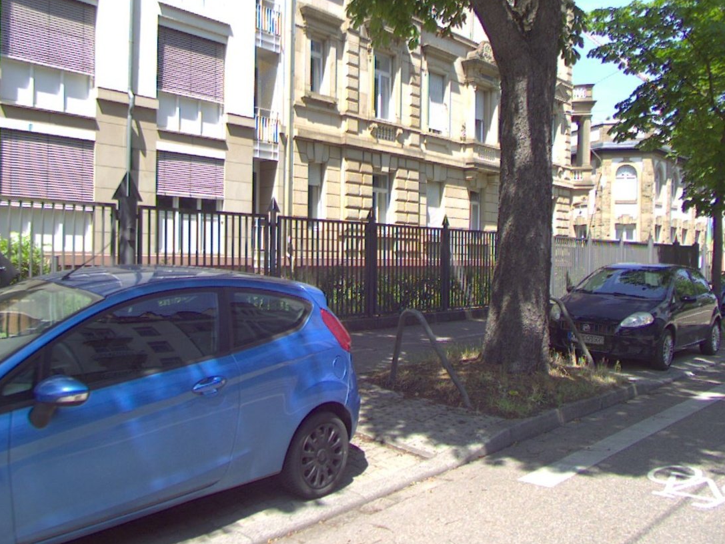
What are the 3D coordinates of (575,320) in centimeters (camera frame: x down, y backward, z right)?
(59, -899, 271)

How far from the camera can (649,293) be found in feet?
34.3

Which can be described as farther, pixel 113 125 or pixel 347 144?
pixel 347 144

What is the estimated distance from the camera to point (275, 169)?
61.1ft

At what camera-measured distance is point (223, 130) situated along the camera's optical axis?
1707cm

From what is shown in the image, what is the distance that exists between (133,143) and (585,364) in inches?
434

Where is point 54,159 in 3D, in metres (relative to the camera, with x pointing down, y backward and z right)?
(-2.33, -13.54, -6.64)

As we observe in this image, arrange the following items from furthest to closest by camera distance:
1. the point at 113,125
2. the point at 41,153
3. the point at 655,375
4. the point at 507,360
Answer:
the point at 113,125, the point at 41,153, the point at 655,375, the point at 507,360

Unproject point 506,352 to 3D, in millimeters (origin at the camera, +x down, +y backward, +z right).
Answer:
(892, -7919, 1626)

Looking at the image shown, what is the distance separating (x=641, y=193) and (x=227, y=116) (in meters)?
32.5

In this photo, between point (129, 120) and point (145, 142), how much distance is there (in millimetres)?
639

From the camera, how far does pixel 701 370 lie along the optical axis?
10.2 m

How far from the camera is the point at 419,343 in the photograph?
1051cm

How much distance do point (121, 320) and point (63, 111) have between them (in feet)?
35.2

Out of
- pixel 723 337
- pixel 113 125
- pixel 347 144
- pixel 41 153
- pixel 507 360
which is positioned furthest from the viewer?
pixel 347 144

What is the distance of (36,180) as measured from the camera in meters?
13.3

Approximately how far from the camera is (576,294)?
35.4ft

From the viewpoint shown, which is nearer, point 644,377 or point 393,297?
point 644,377

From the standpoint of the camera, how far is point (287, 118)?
1876cm

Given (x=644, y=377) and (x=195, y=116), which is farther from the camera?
(x=195, y=116)

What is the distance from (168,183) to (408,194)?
967 cm

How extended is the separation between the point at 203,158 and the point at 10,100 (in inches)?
195

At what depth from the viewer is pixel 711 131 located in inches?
671
